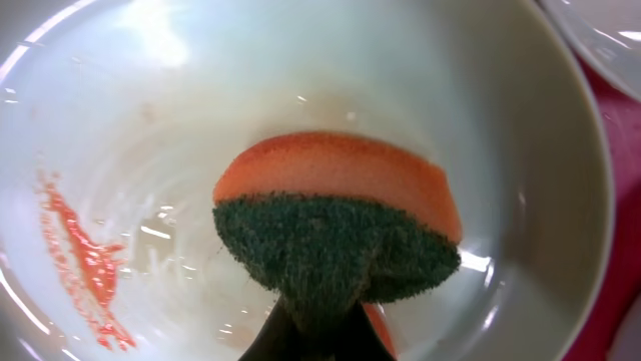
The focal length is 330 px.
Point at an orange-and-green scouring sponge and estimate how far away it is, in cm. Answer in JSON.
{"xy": [337, 221], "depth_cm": 6.8}
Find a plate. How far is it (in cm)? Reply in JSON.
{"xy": [150, 84], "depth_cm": 8.0}
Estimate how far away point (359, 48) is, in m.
0.075
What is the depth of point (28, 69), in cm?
7.6
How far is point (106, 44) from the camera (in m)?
0.076
